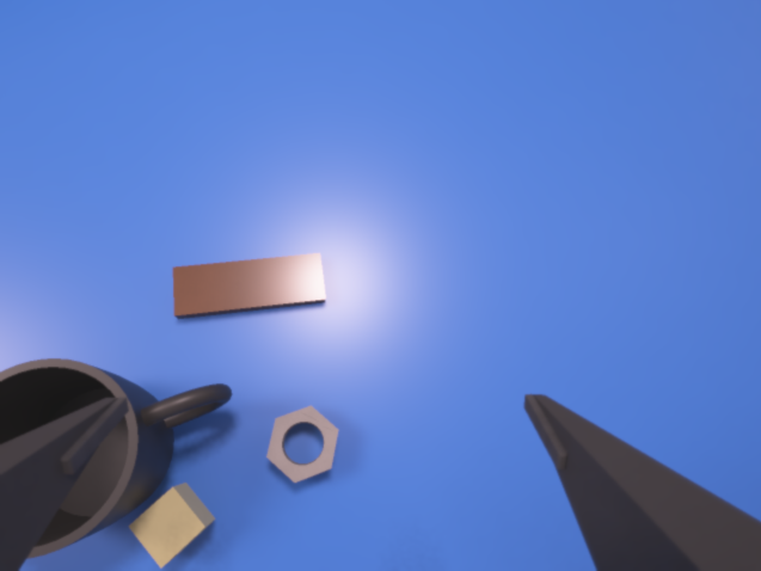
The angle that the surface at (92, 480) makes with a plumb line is 90 degrees.
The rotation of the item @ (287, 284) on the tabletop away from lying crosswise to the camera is 9 degrees.
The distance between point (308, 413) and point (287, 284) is 87 millimeters.
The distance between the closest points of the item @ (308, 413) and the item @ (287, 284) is 69 millimeters.
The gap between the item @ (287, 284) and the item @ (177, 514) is 102 millimeters.
